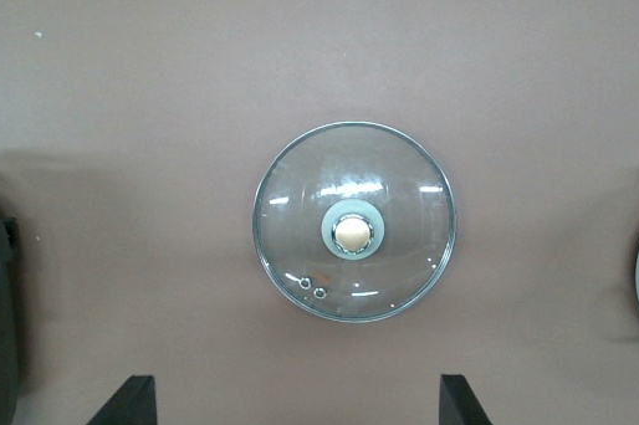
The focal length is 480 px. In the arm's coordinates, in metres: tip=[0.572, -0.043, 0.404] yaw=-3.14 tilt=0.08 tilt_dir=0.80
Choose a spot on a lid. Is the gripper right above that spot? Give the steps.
Lid: pixel (354, 210)
Where the gripper would land: (341, 206)
Error right in the picture ~ 0.015 m
Error up in the picture ~ -0.005 m
Picture right, in the arm's axes = (cos(yaw), sin(yaw)) = (cos(-3.14), sin(-3.14)) = (-1.000, -0.002)
Picture up, in the arm's axes = (-sin(yaw), cos(yaw)) = (0.002, -1.000)
Move = error right * picture right + error up * picture up = 0.015 * (-1.000, -0.002) + (-0.005) * (0.002, -1.000) = (-0.015, 0.005) m
Target = tip + move = (0.572, -0.043) + (-0.015, 0.005) = (0.557, -0.038) m
Length of the move = sqrt((-0.015)**2 + 0.005**2) = 0.016 m
Lined up (within 0.02 m)? 0.016 < 0.02, so yes
